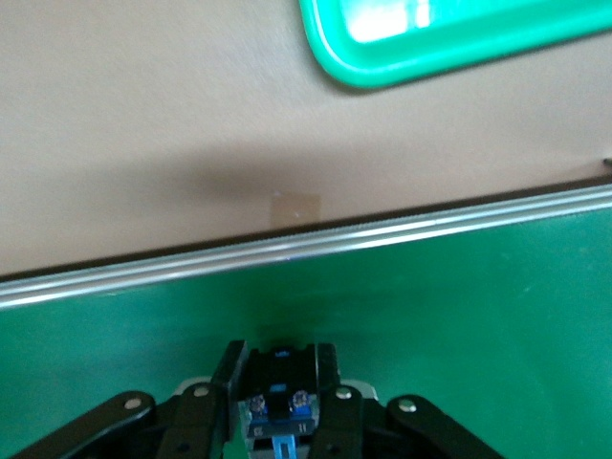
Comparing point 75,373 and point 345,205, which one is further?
point 345,205

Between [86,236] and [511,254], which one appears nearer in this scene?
[511,254]

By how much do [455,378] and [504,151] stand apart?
0.130 meters

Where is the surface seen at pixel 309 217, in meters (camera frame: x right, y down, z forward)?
(0.000, -0.008, 0.220)

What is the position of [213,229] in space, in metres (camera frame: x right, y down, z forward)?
(-0.056, -0.001, 0.220)

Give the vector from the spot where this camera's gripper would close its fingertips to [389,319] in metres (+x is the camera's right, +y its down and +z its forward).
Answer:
(0.047, -0.020, 0.002)

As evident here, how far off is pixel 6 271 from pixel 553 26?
32.8 centimetres

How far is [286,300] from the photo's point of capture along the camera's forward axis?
160 mm

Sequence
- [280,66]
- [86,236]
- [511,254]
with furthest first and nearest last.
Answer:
[86,236], [280,66], [511,254]

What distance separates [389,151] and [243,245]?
0.327 feet

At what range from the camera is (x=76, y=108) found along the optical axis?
19.6cm

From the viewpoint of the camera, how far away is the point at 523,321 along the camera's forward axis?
0.169m

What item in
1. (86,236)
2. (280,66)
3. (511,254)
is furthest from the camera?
(86,236)

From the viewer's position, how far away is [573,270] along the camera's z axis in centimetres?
16.2

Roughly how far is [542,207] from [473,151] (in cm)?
6.4

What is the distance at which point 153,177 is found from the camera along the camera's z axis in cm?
20.9

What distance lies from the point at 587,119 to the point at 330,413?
0.722 feet

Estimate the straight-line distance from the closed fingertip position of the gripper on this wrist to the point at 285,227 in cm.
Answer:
8.5

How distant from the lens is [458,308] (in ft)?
0.542

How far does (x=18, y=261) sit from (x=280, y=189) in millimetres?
164

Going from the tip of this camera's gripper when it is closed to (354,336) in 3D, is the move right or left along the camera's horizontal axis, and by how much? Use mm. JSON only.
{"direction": "right", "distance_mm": 31}

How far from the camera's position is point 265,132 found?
0.204 metres

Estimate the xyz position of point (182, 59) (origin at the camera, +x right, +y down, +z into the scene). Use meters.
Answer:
(-0.066, -0.089, 0.191)

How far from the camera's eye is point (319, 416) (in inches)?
4.16

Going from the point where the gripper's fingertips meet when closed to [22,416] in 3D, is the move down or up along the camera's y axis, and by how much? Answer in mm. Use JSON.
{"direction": "down", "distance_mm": 26}

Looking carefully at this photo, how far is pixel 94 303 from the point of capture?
0.511ft

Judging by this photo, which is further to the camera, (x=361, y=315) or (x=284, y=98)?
(x=284, y=98)
